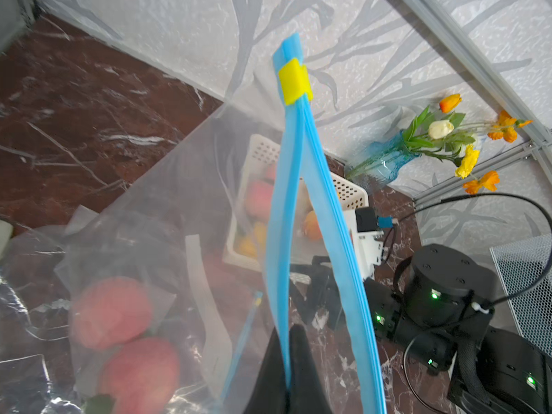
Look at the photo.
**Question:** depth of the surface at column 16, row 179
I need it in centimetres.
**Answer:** 35.5 cm

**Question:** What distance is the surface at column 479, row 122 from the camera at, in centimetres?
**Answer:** 60.5 cm

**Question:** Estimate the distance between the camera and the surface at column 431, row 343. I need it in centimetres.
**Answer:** 23.2 cm

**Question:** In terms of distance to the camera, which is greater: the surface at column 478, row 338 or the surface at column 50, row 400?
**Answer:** The surface at column 50, row 400

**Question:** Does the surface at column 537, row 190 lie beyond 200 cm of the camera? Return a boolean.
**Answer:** False

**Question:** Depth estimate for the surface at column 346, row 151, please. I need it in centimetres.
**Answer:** 75.4 cm

